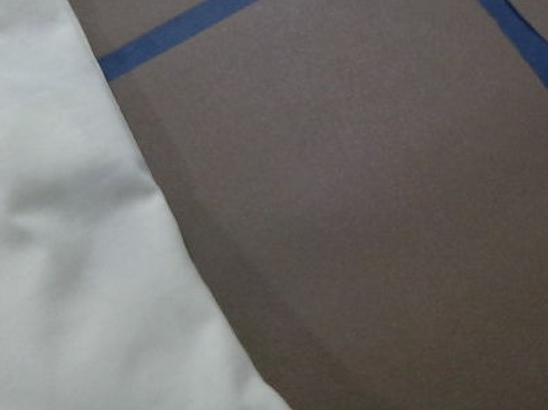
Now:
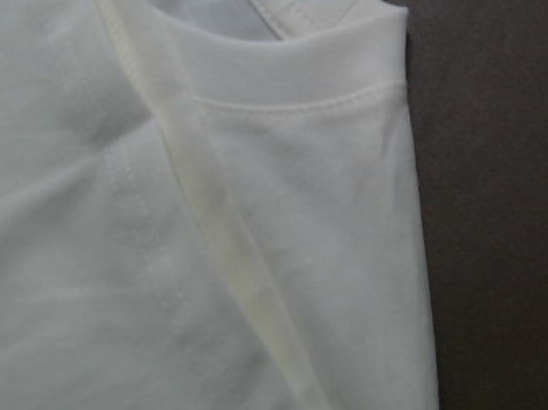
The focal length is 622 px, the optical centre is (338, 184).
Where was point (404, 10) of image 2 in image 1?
out of view
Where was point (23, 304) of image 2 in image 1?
out of view
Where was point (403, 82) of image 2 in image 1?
out of view
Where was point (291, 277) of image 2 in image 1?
out of view
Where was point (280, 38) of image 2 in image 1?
out of view
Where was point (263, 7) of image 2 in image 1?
out of view
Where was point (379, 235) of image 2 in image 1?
out of view
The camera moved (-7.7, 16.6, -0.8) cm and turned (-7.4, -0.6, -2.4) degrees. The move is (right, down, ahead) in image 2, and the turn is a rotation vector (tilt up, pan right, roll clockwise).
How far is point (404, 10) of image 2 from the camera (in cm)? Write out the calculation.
Same point in image 1: out of view, so can't triangulate
Depth by eye ≈ 17.9 cm
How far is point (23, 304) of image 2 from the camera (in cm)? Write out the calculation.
Same point in image 1: out of view, so can't triangulate
Depth by eye ≈ 17.2 cm
